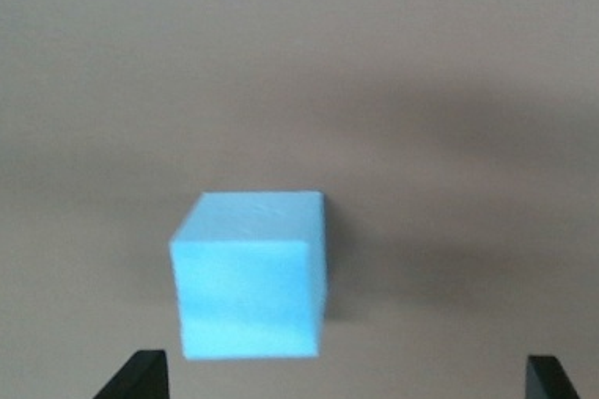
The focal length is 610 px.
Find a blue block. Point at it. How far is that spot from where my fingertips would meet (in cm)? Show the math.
Where the fingertips would meet: at (352, 366), depth ≈ 16.4 cm
Blue block: at (249, 277), depth ≈ 26.9 cm
Ahead = object depth - fingertip depth = 26.9 - 16.4 = 10.5 cm
Right of the fingertips ≈ -5.3 cm
Down from the fingertips ≈ -0.1 cm
Total distance = √(ahead² + right² + down²) = √(10.5² + (-5.3)² + (-0.1)²) = 11.8 cm
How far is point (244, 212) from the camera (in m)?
0.295
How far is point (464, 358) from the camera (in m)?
0.352
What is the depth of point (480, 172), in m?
0.319
